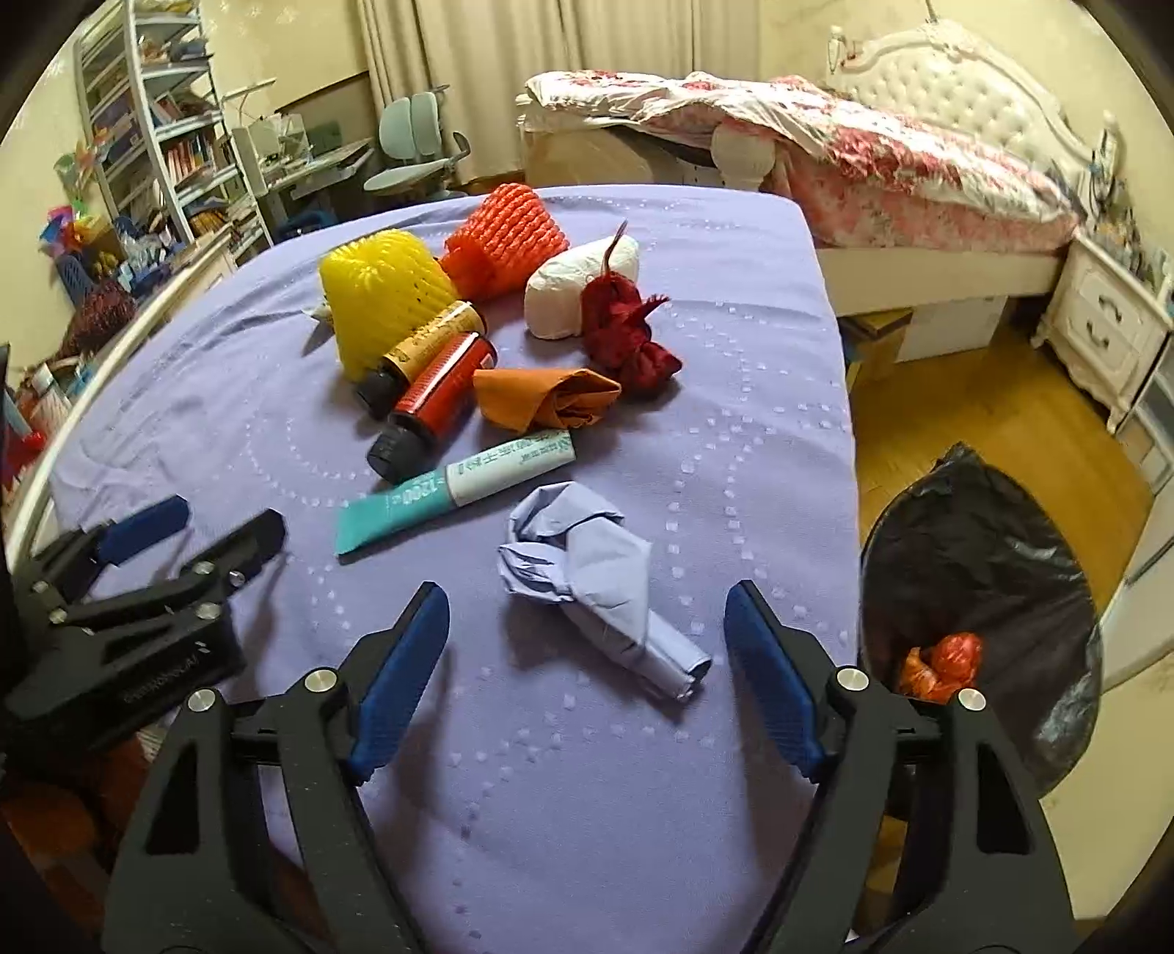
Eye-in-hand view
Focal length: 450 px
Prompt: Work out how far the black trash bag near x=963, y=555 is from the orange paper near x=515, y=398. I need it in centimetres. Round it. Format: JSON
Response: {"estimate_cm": 38}

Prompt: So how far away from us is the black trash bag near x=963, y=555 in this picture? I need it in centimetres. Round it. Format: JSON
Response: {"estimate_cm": 28}

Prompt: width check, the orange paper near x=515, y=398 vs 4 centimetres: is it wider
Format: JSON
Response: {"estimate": false}

